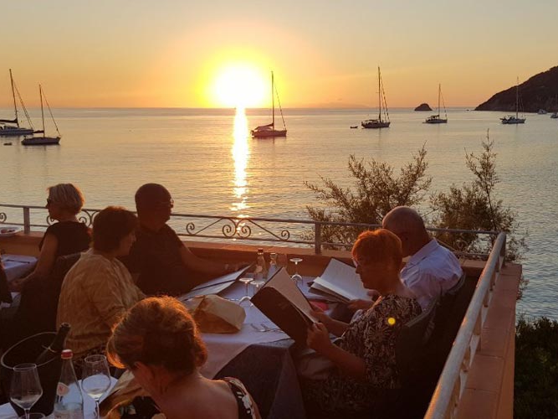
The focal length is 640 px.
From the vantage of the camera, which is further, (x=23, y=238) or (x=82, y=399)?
(x=23, y=238)

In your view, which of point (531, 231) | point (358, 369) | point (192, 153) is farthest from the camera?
point (192, 153)

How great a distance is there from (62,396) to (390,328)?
1.71m

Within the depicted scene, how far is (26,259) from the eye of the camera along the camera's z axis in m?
6.08

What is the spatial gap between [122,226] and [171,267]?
128 centimetres

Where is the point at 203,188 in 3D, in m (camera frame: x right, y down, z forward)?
(-5.40, -1.47, 45.90)

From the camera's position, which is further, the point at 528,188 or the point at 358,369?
the point at 528,188

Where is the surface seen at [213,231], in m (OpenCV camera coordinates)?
(-3.20, 1.09, 31.37)

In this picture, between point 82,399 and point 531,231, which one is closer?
point 82,399

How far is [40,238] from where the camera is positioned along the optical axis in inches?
293

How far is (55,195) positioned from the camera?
16.0ft

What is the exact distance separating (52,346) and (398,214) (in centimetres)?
275

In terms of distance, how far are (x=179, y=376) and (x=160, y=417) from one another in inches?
6.0

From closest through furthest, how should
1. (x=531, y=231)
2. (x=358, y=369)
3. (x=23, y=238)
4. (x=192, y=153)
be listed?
1. (x=358, y=369)
2. (x=23, y=238)
3. (x=531, y=231)
4. (x=192, y=153)

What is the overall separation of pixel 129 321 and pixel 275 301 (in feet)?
4.16

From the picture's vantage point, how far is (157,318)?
2.21 m

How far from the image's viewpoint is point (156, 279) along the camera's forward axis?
5008mm

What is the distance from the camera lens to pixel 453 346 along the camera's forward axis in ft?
7.49

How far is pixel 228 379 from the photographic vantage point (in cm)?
238

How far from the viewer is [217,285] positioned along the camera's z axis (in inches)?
188

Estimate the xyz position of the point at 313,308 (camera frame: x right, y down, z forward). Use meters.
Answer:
(0.22, 0.63, 4.08)

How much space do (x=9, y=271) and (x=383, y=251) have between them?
363 cm

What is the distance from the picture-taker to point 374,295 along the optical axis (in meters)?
4.62
